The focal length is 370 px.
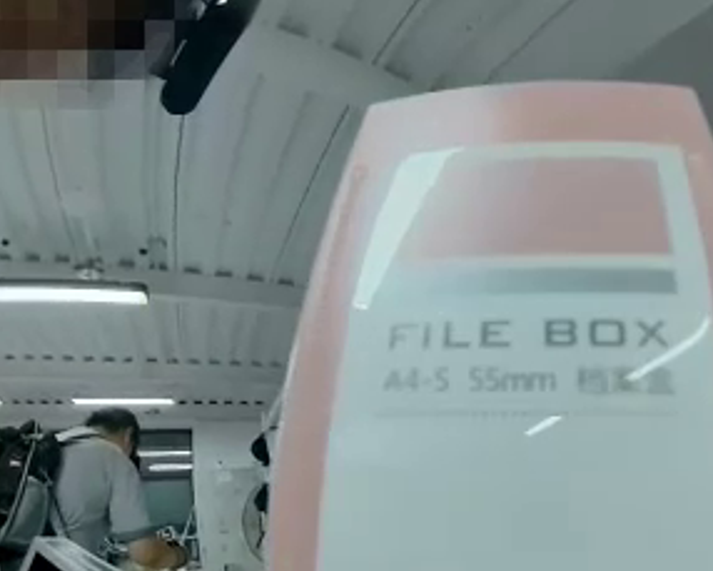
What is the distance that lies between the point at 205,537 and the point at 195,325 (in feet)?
10.716

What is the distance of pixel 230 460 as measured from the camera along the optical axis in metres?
5.418

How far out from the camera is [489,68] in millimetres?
1562

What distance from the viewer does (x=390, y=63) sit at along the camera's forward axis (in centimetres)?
162.6

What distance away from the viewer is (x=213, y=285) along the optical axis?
298.1 cm

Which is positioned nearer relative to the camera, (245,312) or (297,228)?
(297,228)

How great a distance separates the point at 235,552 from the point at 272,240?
4529 millimetres

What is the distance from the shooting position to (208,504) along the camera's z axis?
5.041 m

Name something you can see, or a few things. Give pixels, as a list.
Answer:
- folder (529, 502)

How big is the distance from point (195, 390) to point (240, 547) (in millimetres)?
2224

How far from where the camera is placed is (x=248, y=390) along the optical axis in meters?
5.204

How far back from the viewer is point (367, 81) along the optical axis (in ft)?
5.220

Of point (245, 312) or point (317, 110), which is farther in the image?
point (245, 312)

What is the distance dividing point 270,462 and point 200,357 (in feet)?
5.953

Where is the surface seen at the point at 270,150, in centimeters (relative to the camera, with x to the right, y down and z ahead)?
(-45.3, -67.8, 208.8)

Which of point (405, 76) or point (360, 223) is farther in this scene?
point (405, 76)

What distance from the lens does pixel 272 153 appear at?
82.70 inches

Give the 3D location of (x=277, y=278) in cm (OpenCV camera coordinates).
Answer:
(-58.5, -6.2, 307.6)
